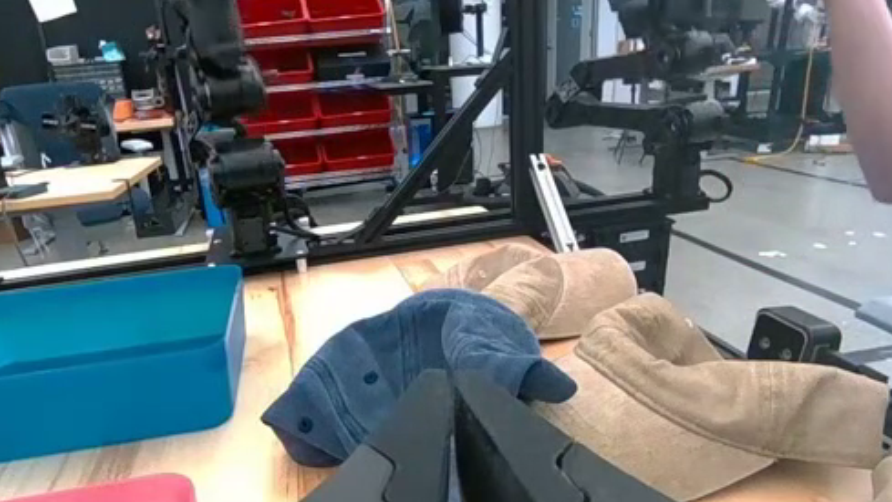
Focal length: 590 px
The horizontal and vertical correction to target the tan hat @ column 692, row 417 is sixteen centimetres right and twelve centimetres down.
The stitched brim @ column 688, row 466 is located twenty-eight centimetres from the end effector's fingertips.
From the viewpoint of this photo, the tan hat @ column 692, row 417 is thirty-four centimetres away.
